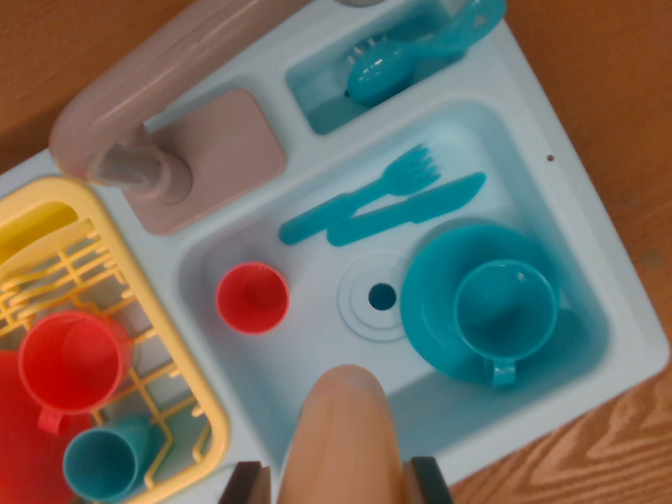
The red cup seen at (252, 298) closer than 29 cm to the lens?
nope

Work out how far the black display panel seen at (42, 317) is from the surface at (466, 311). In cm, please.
This photo doesn't show any black display panel.

Find the pale blue toy sink and give the pixel.
(637, 349)

How far is the surface at (28, 242) from where the picture was taken, in cm?
around 38.0 cm

Find a plate and give the pixel.
(433, 317)

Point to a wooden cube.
I can't see the wooden cube here.

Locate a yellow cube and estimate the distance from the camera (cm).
I can't tell, because I don't see any yellow cube.

